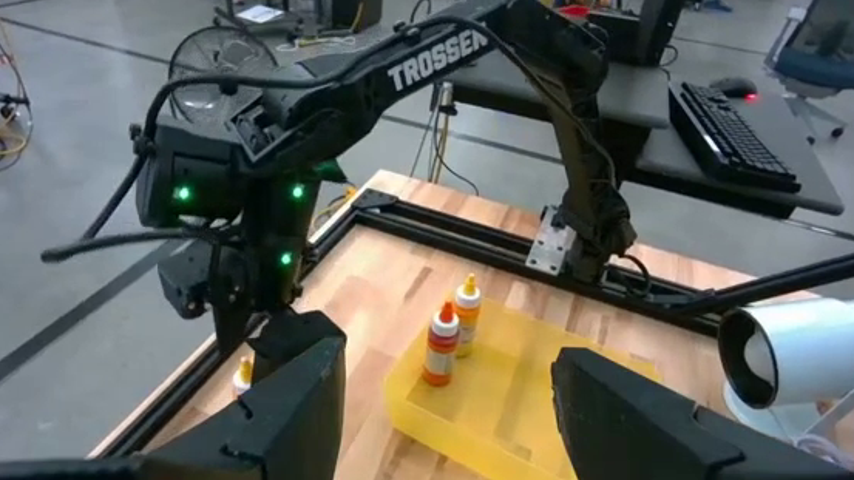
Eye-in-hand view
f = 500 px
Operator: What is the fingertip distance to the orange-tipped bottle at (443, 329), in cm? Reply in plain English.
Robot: Distance from the fingertips to the orange-tipped bottle at (443, 329): 42.3 cm.
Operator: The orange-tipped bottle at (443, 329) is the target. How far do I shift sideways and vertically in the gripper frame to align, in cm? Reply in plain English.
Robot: Move 2.5 cm to the right and 18.0 cm down.
